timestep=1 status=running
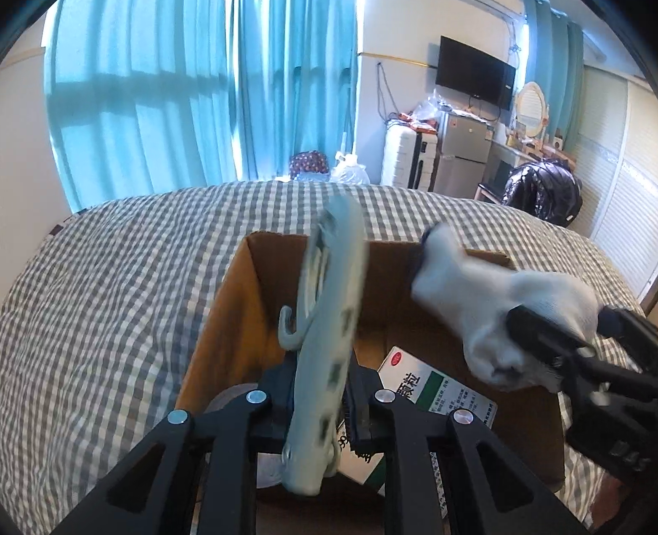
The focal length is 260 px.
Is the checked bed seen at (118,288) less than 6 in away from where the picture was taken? no
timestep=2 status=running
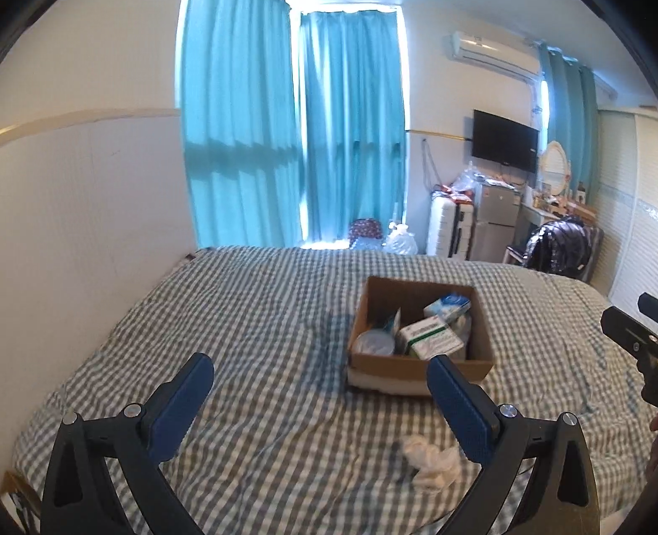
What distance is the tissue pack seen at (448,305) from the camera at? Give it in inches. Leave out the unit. 16.4
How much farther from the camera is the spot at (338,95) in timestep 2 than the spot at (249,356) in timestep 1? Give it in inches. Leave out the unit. 69.4
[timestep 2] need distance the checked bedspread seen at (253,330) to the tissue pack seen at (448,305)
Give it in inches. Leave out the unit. 14.7
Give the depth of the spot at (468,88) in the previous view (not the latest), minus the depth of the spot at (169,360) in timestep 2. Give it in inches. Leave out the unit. 40.0
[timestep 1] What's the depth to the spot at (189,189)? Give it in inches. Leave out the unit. 17.9
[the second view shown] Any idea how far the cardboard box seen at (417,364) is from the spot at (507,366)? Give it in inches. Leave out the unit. 9.8
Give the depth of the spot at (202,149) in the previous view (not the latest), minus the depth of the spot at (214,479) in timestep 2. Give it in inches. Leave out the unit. 38.6
